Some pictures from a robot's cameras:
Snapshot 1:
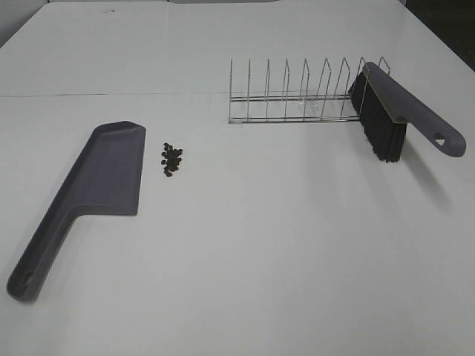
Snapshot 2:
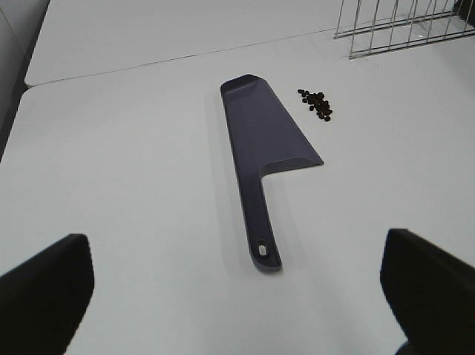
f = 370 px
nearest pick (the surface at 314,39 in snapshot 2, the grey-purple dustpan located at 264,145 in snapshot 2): grey-purple dustpan located at 264,145 in snapshot 2
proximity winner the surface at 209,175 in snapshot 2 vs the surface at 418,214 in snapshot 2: surface at 418,214 in snapshot 2
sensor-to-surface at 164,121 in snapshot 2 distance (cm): 58.0
